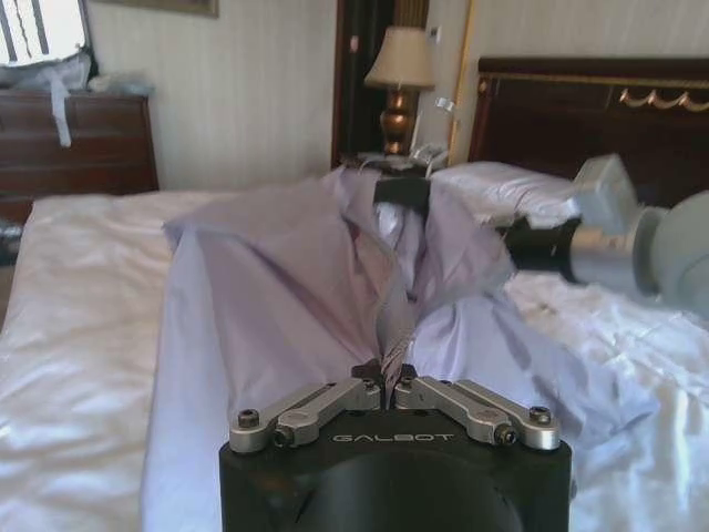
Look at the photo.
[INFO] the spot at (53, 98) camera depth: 2.46 meters.
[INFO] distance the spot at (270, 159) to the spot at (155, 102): 1.00 meters.
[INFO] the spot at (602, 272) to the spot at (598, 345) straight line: 0.54 meters.
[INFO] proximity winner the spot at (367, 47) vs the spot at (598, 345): The spot at (598, 345).
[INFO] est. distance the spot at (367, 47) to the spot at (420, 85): 1.39 meters.
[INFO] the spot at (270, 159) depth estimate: 3.82 meters.
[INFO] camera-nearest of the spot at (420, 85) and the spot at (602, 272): The spot at (602, 272).
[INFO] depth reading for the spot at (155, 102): 3.19 meters.
